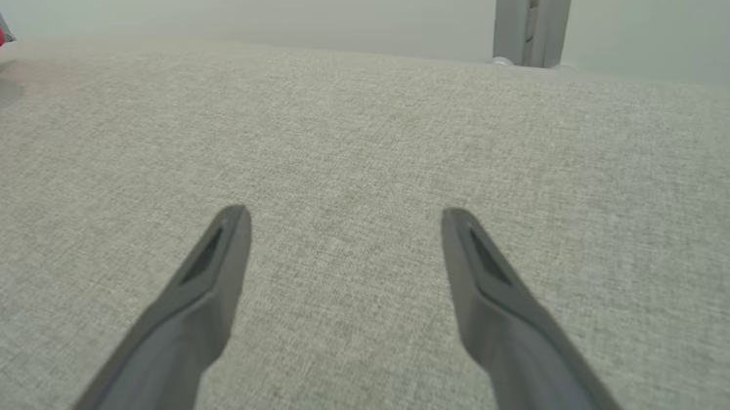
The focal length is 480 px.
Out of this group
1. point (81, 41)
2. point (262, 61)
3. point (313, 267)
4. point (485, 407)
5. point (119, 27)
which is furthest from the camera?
point (119, 27)

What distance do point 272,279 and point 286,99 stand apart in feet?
0.441

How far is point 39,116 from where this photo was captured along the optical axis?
27.9 centimetres

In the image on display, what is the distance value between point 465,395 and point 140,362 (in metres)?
0.087

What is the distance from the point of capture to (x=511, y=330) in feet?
0.257

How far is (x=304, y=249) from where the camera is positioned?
17.2 cm

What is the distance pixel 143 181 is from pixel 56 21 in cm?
86.4

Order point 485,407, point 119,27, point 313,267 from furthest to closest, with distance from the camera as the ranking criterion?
1. point 119,27
2. point 313,267
3. point 485,407

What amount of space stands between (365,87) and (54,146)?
0.573 ft

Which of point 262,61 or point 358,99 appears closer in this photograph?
point 358,99

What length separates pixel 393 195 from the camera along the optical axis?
0.623 feet

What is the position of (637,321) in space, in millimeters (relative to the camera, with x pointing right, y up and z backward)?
(75, -32, -141)

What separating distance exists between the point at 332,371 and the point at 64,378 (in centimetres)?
8.2

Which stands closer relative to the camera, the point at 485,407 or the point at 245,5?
the point at 485,407

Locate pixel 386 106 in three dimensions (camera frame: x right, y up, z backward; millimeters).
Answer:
(11, 51, -250)

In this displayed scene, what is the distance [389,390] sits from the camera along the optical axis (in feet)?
0.428

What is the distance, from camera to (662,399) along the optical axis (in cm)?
12.4

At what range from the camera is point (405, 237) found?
0.172 m

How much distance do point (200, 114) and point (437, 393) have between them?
0.198 metres

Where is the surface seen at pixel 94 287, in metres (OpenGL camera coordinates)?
(-0.097, -0.030, -0.167)

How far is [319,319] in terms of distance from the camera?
14.9 centimetres

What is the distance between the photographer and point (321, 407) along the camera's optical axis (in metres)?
0.129

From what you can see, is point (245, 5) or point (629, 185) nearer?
point (629, 185)
